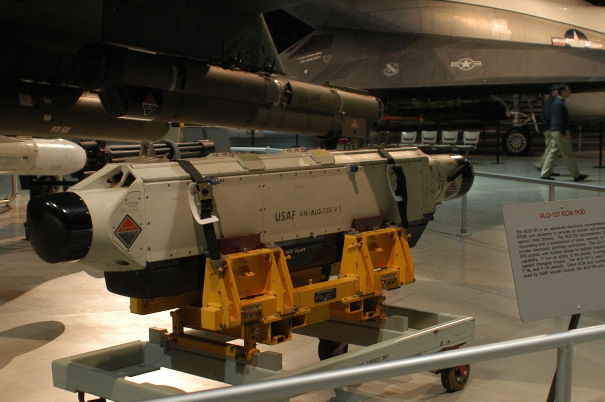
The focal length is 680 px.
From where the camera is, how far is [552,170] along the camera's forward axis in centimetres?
1338

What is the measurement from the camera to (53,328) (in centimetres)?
574

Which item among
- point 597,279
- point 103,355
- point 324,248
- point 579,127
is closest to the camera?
point 597,279

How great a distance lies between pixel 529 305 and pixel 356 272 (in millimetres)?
1478

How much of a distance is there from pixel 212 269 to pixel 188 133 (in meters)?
9.25

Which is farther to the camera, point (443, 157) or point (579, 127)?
point (579, 127)

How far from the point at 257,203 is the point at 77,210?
1040 millimetres

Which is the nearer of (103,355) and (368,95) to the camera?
(103,355)

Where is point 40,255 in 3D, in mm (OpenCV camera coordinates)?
(-1345, 279, 3462)

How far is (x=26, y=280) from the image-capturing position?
735cm

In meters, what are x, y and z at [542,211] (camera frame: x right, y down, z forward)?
(1.12, 0.05, 3.15)

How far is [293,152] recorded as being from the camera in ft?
14.8

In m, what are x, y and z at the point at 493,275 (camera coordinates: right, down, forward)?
(2.07, 0.81, 7.29)

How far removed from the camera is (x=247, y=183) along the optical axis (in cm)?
395

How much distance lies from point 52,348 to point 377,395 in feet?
8.56

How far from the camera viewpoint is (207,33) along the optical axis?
6768mm

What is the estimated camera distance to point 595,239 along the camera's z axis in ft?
10.8

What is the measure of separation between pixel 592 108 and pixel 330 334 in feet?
61.7

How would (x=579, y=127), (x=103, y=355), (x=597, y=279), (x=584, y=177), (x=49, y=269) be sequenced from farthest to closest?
(x=579, y=127), (x=584, y=177), (x=49, y=269), (x=103, y=355), (x=597, y=279)

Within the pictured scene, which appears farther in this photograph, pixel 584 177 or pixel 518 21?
pixel 518 21

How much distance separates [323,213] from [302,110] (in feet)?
12.1

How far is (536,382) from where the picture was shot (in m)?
4.37

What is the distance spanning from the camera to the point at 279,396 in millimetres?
1925
